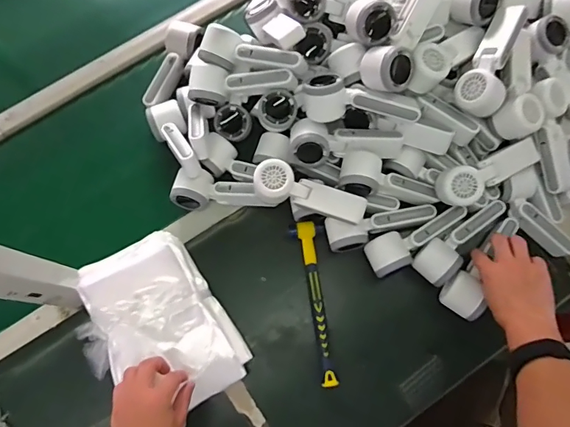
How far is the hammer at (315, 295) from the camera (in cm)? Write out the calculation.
Edges: (302, 221), (327, 388)
Actual span parallel to the image plane ≈ 25.7 cm
Span in the image = sqrt((327 - 302)^2 + (388 - 221)^2) = 169 px
Focal length ≈ 440 px
Depth = focal length * actual span / span in the image = 440 * 25.7 / 169 = 66.9 cm
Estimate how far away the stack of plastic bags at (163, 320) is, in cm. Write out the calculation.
Edges: (109, 256), (198, 405)
Actual span parallel to the image plane ≈ 24.3 cm
Span in the image = sqrt((198 - 109)^2 + (405 - 256)^2) = 174 px
Depth = focal length * actual span / span in the image = 440 * 24.3 / 174 = 61.4 cm
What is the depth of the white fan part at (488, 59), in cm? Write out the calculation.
Edges: (526, 6), (466, 112)
Actual span parallel to the image plane ≈ 17.7 cm
Span in the image = sqrt((526 - 466)^2 + (112 - 6)^2) = 122 px
Depth = focal length * actual span / span in the image = 440 * 17.7 / 122 = 63.8 cm
